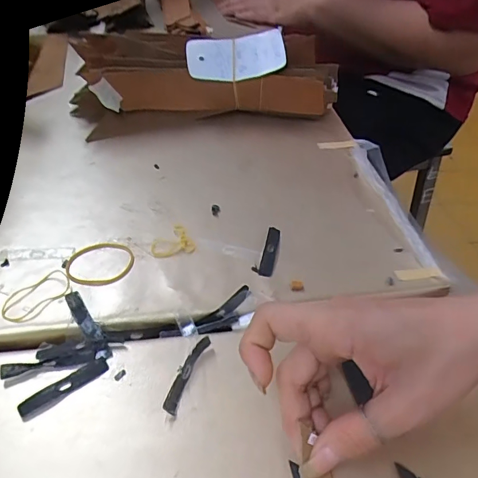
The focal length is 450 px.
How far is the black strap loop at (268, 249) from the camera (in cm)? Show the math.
Endpoints: (279, 230), (259, 275)
Actual size ≈ 3.9 cm
Size in the image = √((279 - 259)² + (275 - 230)²) = 49 px
Depth = focal length × actual size / size in the image = 450 × 3.9 / 49 = 35.8 cm
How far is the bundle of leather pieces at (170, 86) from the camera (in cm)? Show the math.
Endpoints: (87, 90), (335, 65)
Actual size ≈ 27.9 cm
Size in the image = √((335 - 87)² + (90 - 65)²) = 249 px
Depth = focal length × actual size / size in the image = 450 × 27.9 / 249 = 50.4 cm
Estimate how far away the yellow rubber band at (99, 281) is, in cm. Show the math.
Endpoints: (65, 273), (134, 256)
Actual size ≈ 5.2 cm
Size in the image = √((134 - 65)² + (273 - 256)²) = 71 px
Depth = focal length × actual size / size in the image = 450 × 5.2 / 71 = 33.0 cm
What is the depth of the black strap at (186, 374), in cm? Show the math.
Endpoints: (206, 335), (168, 413)
Actual size ≈ 5.3 cm
Size in the image = √((206 - 168)² + (413 - 335)²) = 87 px
Depth = focal length × actual size / size in the image = 450 × 5.3 / 87 = 27.4 cm
